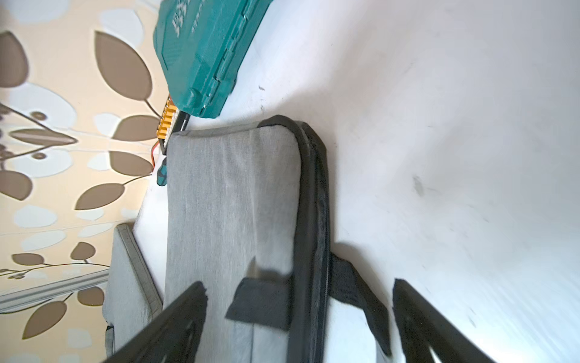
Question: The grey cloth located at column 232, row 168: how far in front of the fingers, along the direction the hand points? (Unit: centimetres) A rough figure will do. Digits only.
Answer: 15

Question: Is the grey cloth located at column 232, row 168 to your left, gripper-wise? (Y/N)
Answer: Y.

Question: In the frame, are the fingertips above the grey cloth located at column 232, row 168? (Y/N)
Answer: N.

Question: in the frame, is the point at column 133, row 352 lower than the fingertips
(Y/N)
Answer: Y.

